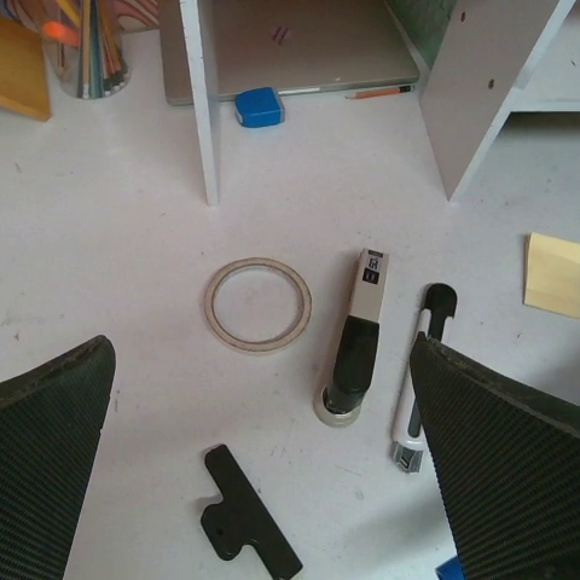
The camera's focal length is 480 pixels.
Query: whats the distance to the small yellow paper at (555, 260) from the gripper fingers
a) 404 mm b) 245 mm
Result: a
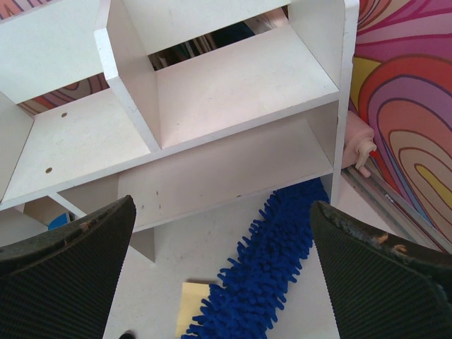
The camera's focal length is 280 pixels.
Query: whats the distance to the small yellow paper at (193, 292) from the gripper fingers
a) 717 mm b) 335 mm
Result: b
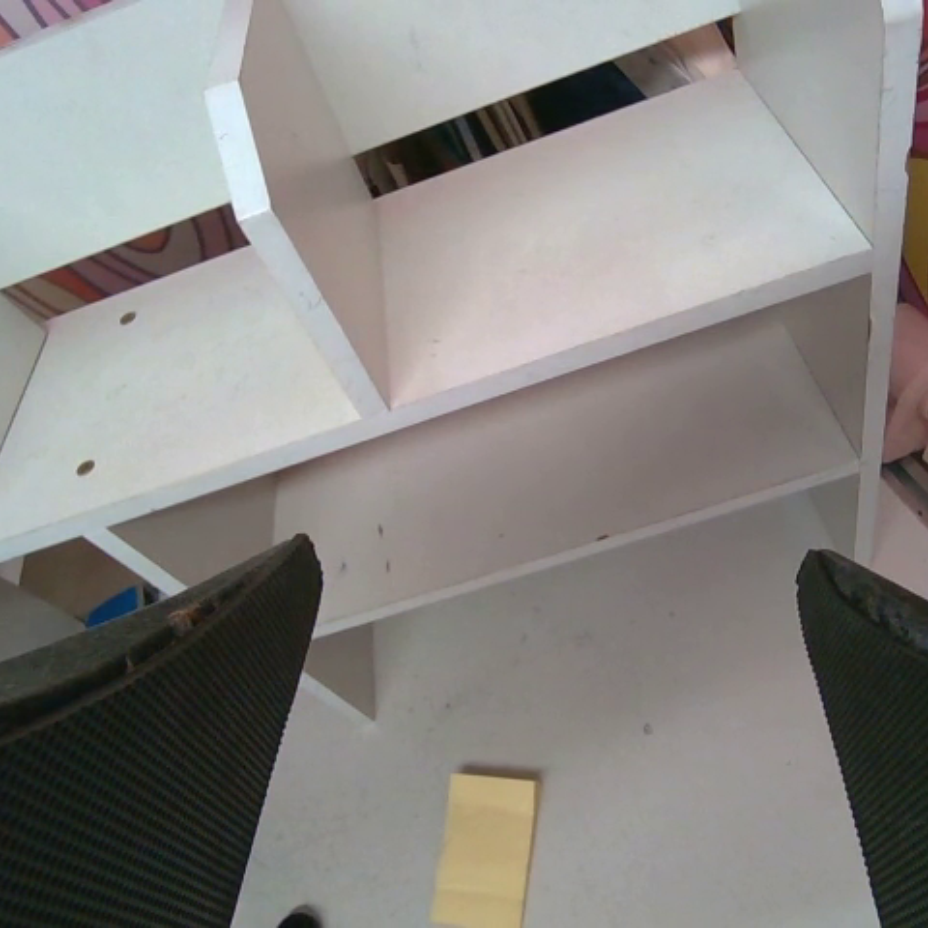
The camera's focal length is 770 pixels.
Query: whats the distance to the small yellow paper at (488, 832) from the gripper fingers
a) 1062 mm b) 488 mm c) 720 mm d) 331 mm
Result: d
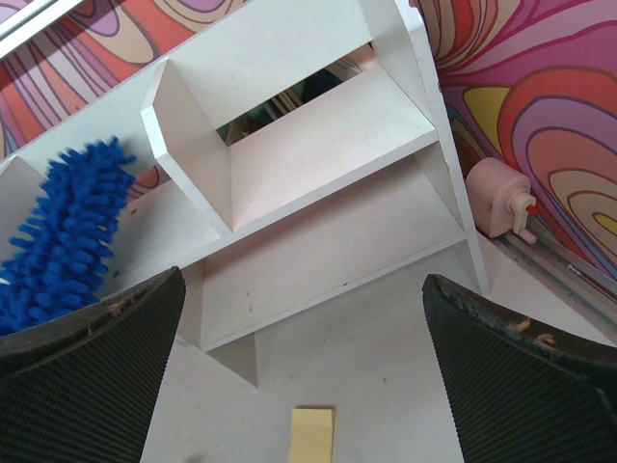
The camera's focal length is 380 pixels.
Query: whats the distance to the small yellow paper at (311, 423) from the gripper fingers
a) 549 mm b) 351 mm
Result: b
